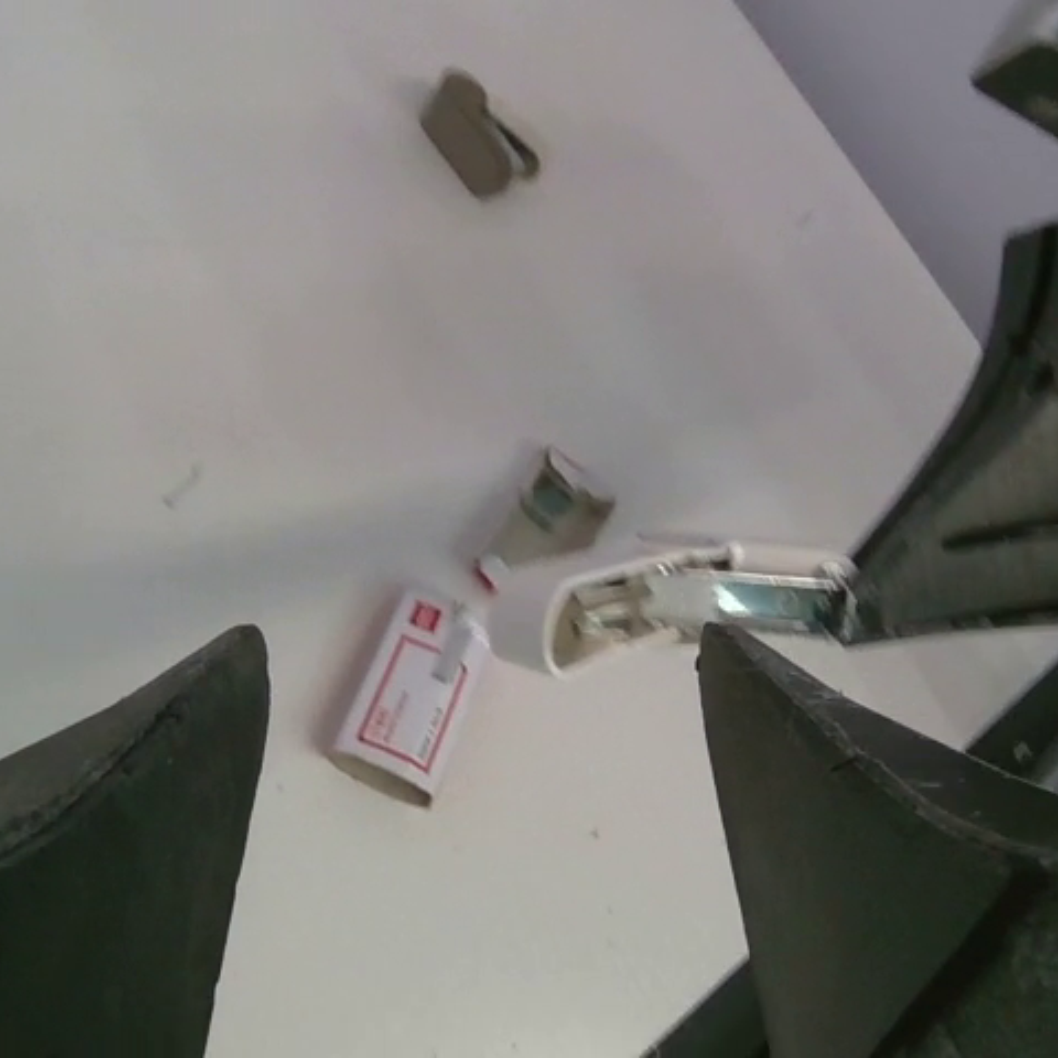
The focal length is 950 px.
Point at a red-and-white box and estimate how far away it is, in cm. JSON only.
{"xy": [395, 743], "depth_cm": 30.7}
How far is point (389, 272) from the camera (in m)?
0.427
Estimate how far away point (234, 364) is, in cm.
36.3
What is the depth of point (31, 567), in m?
0.294
